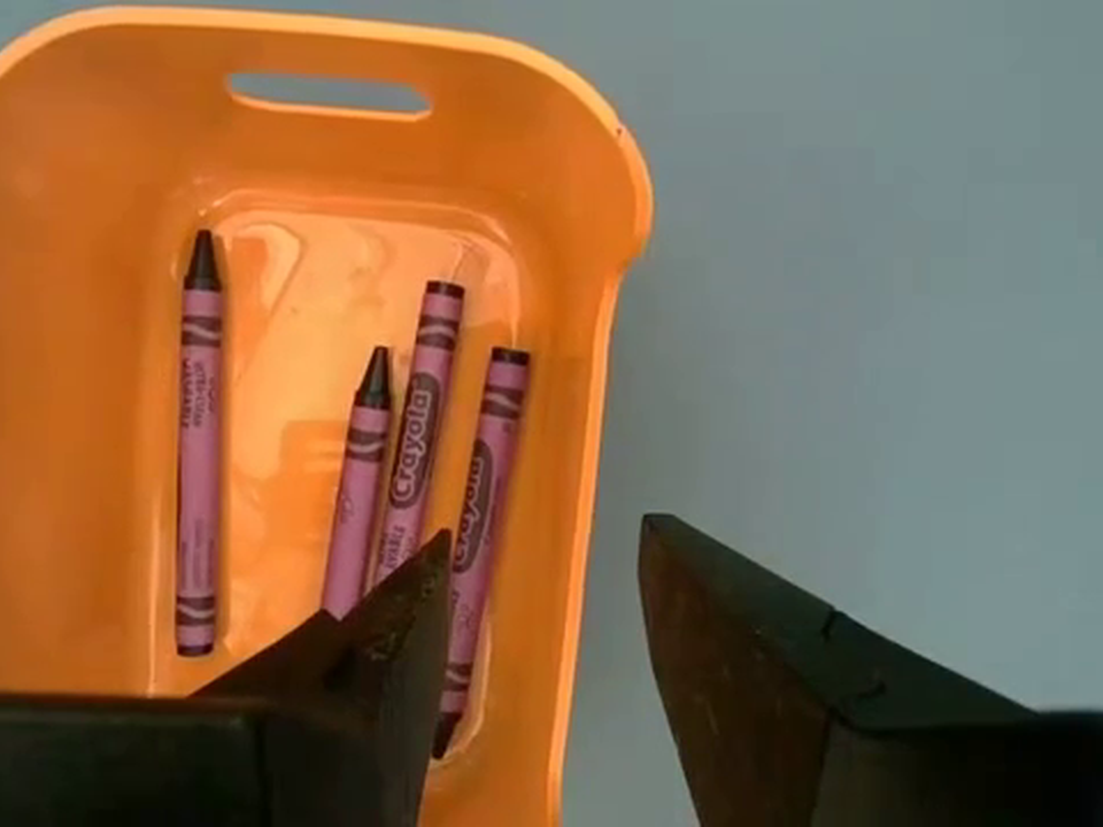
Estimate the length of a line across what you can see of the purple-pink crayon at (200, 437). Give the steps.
Physical span ~ 9.2 cm
Edge pixels: (195, 656), (205, 231)
Span in pixels = sqrt((205 - 195)**2 + (656 - 231)**2) = 425 px
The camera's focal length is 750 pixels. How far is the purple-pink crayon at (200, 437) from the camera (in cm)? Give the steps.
Depth = focal length * physical span / span in pixels = 750 * 9.2 / 425 = 16.2 cm
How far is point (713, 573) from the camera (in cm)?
8.3
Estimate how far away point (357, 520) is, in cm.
15.9
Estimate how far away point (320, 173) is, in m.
0.152
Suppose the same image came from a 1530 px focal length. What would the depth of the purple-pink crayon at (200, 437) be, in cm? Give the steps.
Depth = focal length * physical span / span in pixels = 1530 * 9.2 / 425 = 33.1 cm
